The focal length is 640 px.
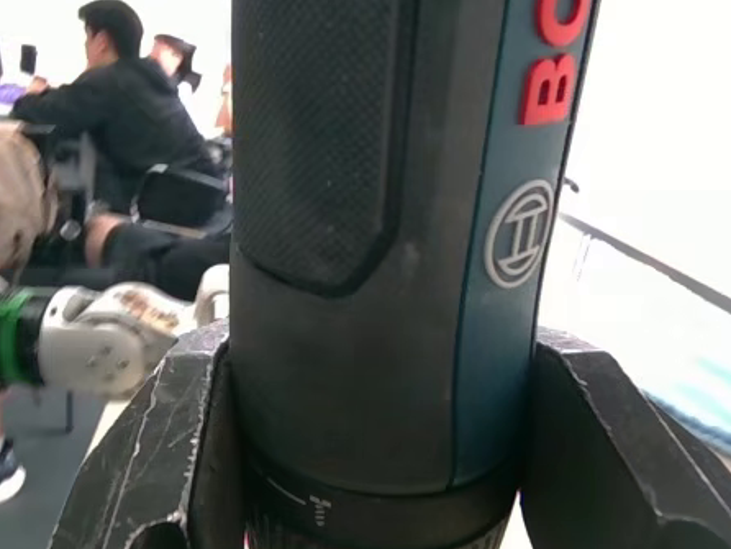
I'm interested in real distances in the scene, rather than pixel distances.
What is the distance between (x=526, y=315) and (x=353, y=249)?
0.072ft

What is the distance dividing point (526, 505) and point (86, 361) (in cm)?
34.2

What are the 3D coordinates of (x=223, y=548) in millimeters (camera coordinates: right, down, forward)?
(-15, 29, 67)

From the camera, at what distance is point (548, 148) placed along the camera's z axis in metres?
0.063

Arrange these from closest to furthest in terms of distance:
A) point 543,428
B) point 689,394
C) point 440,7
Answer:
point 440,7
point 543,428
point 689,394

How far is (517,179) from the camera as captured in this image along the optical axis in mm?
62

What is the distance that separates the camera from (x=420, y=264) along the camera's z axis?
62mm

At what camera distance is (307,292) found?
0.065 metres

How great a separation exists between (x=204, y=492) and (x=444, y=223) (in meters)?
0.034

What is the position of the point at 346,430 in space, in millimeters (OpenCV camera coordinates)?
(-2, 17, 70)

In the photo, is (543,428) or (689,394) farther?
(689,394)

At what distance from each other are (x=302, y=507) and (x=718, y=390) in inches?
30.98

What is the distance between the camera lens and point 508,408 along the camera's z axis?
0.249 ft

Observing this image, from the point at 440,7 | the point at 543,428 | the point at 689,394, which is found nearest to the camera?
the point at 440,7

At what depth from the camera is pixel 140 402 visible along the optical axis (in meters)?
0.071

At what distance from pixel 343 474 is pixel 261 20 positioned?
4.9 centimetres

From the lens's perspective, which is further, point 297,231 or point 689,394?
point 689,394

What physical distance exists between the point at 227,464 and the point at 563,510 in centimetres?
3.8

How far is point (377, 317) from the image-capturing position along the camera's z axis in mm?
64

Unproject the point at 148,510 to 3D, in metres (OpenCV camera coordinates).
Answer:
(-0.020, 0.021, 0.058)

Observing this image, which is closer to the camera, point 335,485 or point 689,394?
point 335,485

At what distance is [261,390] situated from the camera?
2.91 inches

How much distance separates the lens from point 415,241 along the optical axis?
61 millimetres
